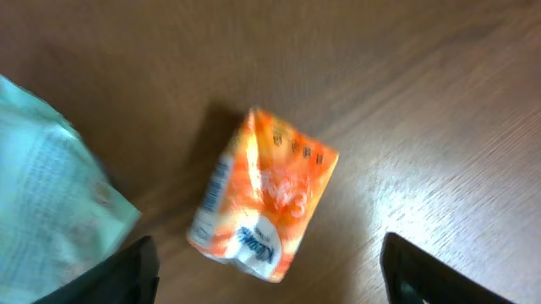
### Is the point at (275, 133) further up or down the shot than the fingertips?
up

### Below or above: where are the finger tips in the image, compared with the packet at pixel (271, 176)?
below

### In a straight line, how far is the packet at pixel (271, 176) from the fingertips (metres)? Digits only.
0.046

